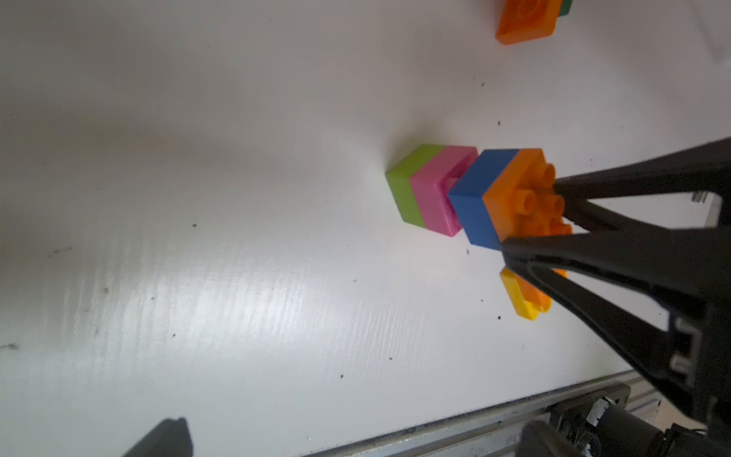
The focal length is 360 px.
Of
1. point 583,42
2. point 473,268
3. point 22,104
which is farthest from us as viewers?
point 583,42

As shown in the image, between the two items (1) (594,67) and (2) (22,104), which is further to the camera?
(1) (594,67)

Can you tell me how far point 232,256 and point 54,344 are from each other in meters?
0.069

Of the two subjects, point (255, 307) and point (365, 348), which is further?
point (365, 348)

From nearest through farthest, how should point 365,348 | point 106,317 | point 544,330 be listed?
point 106,317 → point 365,348 → point 544,330

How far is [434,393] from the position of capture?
26.2cm

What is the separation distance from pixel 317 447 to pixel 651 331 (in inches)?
6.90

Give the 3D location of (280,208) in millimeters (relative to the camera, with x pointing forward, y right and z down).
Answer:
(167, -40, -9)

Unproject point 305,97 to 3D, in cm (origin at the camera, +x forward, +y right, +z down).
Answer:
(16.3, -2.7, -5.5)

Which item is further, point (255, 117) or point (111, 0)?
point (255, 117)

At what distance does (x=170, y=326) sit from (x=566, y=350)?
0.370 m

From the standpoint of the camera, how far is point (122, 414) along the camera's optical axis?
0.144 m

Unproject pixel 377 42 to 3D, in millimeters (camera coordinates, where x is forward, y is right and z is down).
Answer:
(179, 6, -85)

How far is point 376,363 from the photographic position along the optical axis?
222 mm

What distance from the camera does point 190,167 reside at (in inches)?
5.58

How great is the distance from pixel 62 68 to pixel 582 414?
51.1cm

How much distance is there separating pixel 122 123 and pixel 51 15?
0.034m

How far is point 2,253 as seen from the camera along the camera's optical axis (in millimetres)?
114

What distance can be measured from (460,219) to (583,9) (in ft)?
0.677

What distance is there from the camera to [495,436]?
12.72 inches

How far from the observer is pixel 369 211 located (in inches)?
7.71

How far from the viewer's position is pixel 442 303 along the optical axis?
0.246 metres

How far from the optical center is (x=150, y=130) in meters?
0.132
